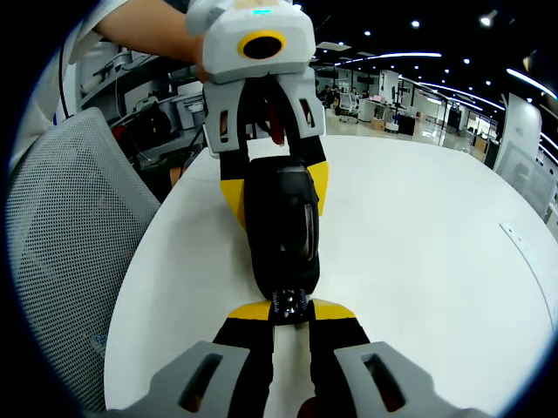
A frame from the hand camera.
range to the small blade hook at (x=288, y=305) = 10 centimetres
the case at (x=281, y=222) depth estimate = 10 centimetres
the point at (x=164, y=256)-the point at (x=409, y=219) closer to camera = the point at (x=164, y=256)
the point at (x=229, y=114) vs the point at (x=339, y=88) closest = the point at (x=229, y=114)
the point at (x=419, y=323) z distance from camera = 10 centimetres
